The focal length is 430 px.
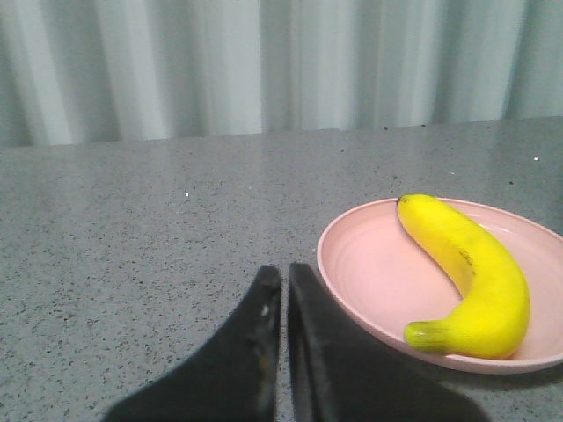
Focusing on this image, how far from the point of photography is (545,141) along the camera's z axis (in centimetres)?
65.1

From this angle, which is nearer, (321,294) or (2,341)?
(321,294)

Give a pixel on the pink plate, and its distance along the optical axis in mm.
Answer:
[369,273], 352 mm

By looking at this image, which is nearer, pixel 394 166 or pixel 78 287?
pixel 78 287

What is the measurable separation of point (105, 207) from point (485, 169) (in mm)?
457

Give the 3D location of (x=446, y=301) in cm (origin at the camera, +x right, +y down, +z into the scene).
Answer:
(12.2, 8.1, 32.4)

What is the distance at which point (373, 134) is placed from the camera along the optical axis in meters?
0.678

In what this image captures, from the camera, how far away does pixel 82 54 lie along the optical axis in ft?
2.070

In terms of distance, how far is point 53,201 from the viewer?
47.0 centimetres

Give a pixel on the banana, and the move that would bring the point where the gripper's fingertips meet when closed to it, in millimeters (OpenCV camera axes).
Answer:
(471, 273), offset (128, 21, 178)

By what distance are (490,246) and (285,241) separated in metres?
0.172

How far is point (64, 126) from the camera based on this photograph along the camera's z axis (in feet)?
2.214

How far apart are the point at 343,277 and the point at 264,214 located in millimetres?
134

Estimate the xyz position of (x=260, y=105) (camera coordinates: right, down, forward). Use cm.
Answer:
(-3.3, -13.8, 68.2)

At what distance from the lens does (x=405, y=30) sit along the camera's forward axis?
648mm

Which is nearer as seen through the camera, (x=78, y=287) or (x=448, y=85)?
(x=78, y=287)

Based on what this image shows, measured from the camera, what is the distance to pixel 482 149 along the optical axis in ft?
2.019

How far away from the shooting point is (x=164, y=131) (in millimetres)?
689

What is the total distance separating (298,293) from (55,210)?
431 millimetres
